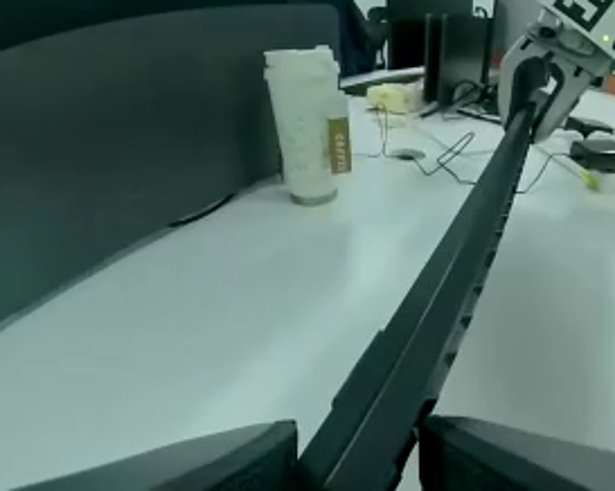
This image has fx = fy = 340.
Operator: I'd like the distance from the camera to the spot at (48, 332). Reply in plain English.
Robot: Estimated at 30.5 centimeters.
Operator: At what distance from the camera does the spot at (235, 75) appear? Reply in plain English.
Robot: About 41.1 centimeters.
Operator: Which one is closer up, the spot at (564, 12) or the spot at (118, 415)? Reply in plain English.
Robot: The spot at (118, 415) is nearer.
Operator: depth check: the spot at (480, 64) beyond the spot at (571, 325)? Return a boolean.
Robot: True
